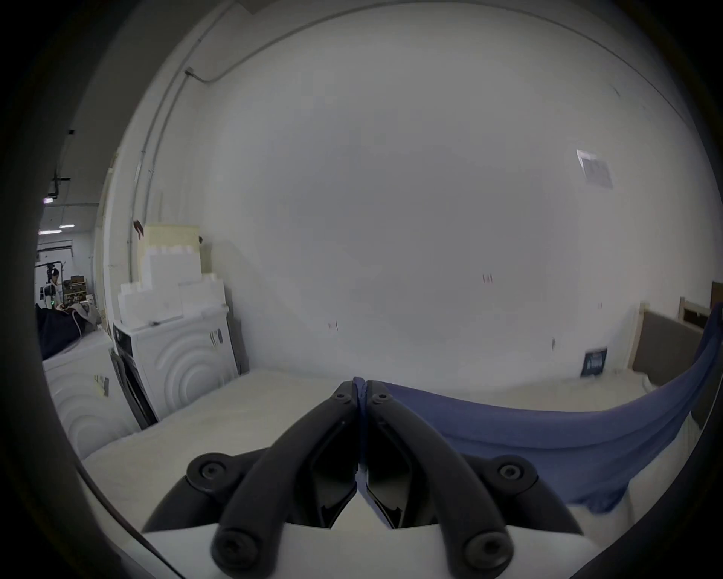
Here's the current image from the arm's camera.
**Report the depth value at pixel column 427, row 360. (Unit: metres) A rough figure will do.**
I'd estimate 0.82 m.

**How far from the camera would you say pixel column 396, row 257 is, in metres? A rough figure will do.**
It's roughly 0.81 m from the lens.

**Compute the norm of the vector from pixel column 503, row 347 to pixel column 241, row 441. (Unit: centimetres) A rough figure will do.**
Close to 99 cm.

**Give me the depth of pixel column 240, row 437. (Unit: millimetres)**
Its depth is about 496 mm.

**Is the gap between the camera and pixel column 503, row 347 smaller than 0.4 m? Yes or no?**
no

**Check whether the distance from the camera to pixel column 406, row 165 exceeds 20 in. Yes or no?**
yes

